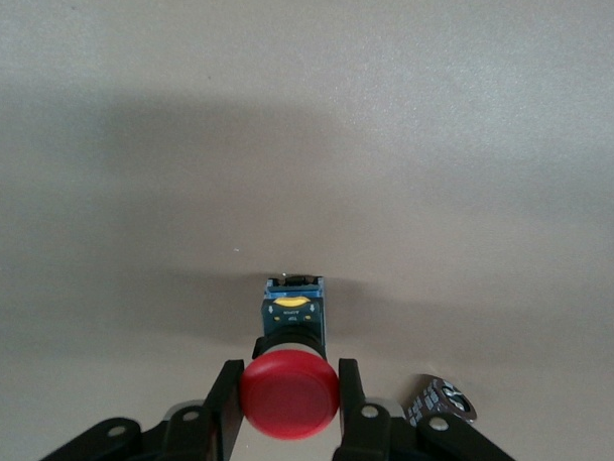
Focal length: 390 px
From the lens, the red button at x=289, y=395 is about 5 inches away.
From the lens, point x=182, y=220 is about 8 inches away.
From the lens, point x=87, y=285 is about 8 inches away.
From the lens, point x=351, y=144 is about 7 inches away.
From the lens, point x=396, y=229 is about 8 inches away.
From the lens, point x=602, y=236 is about 8 inches away.
